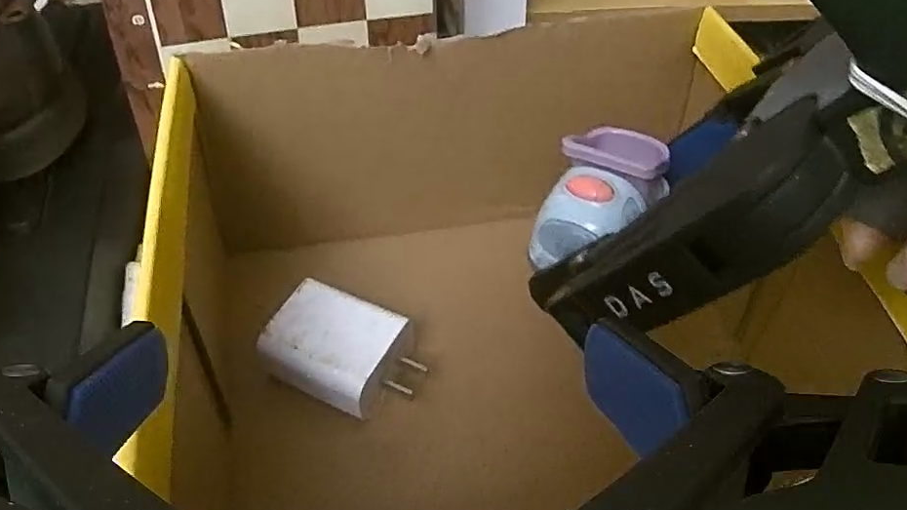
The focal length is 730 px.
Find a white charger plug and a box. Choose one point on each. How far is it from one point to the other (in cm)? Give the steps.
White charger plug: pixel (331, 343), depth ≈ 28.2 cm
Box: pixel (390, 176), depth ≈ 33.5 cm
Difference in the image plane ≈ 6.9 cm
Depth difference = 33.5 - 28.2 = 5.3 cm
Distance = √(difference in the image plane² + depth difference²) = √(6.9² + 5.3²) = 8.7 cm
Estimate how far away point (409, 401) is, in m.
0.289
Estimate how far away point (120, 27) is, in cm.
30.2
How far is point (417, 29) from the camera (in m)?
0.324
